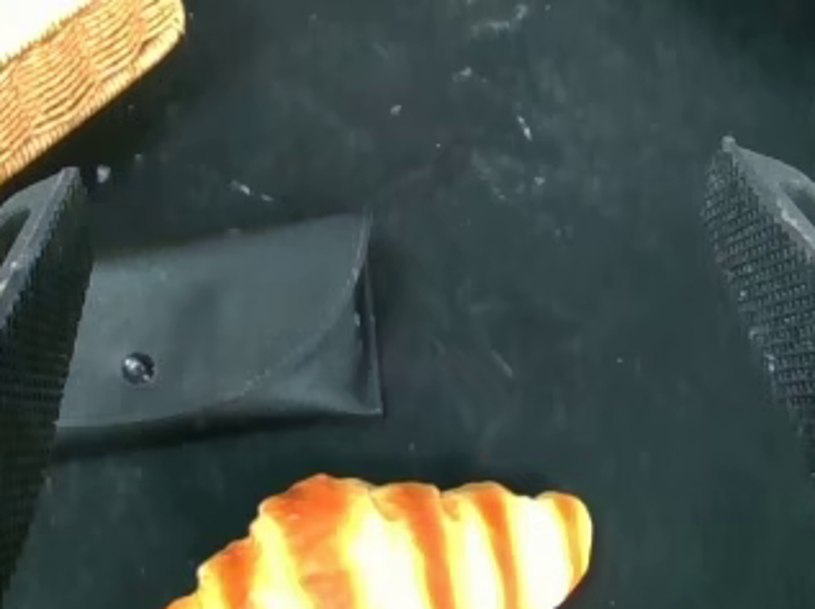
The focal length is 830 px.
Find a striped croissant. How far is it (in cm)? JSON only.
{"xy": [394, 574], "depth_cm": 23.3}
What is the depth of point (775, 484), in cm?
30.3
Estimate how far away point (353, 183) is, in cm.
34.0
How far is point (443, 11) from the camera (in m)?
0.385
